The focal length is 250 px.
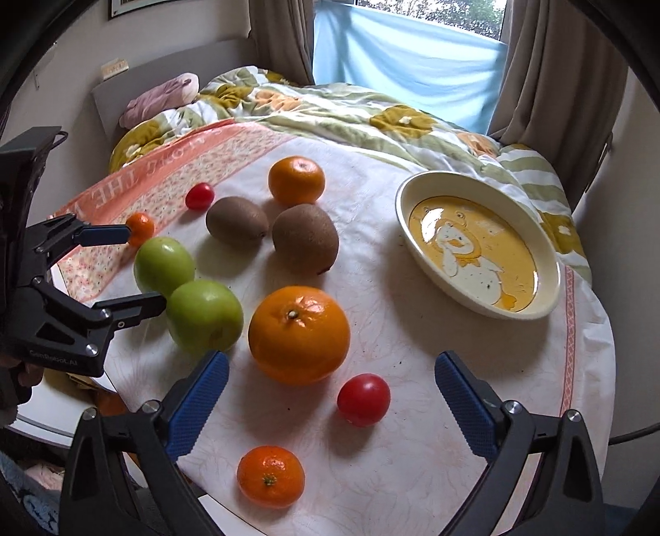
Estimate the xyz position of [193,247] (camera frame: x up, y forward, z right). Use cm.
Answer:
(3.3, 21.8, -13.2)

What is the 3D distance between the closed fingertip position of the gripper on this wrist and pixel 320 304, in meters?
0.027

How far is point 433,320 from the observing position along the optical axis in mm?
186

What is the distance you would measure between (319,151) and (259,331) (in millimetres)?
295

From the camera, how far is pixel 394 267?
0.701ft

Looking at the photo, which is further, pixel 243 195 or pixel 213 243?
pixel 243 195

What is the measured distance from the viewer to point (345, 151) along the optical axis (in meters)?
0.338

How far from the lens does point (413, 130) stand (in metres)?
0.730

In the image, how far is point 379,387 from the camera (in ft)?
0.440

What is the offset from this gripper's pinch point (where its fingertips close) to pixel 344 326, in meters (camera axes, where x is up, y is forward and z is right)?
(0.012, 0.010, 0.007)

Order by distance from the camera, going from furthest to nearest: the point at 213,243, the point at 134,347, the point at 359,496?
the point at 213,243 > the point at 134,347 > the point at 359,496

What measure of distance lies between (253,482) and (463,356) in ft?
0.543

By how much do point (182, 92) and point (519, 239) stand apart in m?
1.254

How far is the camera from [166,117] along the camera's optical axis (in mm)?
715

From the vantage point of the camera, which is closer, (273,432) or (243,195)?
(273,432)

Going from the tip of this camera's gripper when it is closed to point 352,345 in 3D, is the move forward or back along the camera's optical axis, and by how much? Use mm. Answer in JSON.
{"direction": "forward", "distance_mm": 44}

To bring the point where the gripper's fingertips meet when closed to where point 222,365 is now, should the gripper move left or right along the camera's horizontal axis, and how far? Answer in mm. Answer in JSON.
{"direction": "left", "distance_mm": 49}

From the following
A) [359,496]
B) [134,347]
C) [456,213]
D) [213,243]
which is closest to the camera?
[359,496]

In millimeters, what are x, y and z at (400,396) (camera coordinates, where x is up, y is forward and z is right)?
(-76, 152, 47)

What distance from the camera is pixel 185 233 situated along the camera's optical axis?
0.228 meters

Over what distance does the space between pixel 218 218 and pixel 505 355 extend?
27.1 centimetres

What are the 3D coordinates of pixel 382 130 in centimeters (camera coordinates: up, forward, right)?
(54.1, 77.2, 18.4)

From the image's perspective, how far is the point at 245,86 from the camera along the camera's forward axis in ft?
2.923

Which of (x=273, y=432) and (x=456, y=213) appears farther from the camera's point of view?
(x=456, y=213)

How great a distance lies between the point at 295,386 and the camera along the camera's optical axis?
0.154 metres

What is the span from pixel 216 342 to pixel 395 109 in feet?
3.484

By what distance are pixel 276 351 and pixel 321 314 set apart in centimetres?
3.1
